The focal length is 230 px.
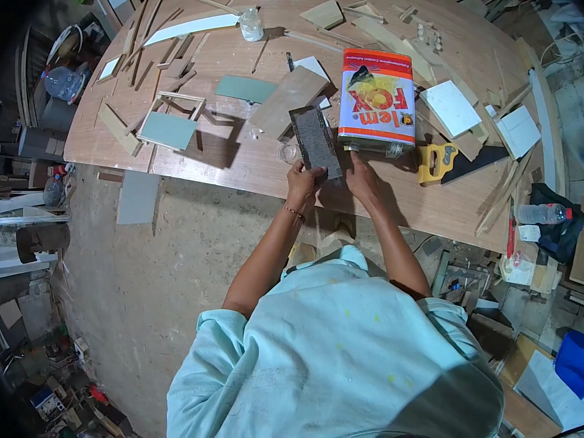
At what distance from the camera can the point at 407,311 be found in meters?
0.241

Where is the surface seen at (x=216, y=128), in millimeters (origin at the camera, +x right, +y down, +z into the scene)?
(-213, -249, 562)

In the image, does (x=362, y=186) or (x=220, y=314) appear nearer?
(x=220, y=314)

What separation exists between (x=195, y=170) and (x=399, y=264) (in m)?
0.541

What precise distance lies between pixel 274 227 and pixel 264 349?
209mm

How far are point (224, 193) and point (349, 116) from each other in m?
1.051

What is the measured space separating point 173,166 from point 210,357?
53.3 centimetres

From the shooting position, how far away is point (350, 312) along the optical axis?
0.848 feet

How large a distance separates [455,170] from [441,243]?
3.231 feet

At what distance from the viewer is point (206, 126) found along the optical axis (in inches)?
22.16

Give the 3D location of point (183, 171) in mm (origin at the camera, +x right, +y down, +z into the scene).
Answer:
(-304, -134, 568)

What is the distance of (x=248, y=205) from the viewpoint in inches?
52.16

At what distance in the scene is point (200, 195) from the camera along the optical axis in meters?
1.350

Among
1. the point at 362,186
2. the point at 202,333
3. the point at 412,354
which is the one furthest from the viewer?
the point at 362,186

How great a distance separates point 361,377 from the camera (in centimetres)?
17.3

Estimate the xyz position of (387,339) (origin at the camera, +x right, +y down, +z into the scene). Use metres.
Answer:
(0.107, 0.139, 0.215)

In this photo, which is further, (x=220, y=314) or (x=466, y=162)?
(x=466, y=162)

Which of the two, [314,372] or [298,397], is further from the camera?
[314,372]

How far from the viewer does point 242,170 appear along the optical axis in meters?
0.554

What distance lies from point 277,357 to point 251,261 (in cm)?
18.3

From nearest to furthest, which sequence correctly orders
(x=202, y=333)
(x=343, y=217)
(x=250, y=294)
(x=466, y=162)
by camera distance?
(x=202, y=333)
(x=250, y=294)
(x=466, y=162)
(x=343, y=217)

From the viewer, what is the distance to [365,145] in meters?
0.492

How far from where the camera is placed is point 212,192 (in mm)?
1337
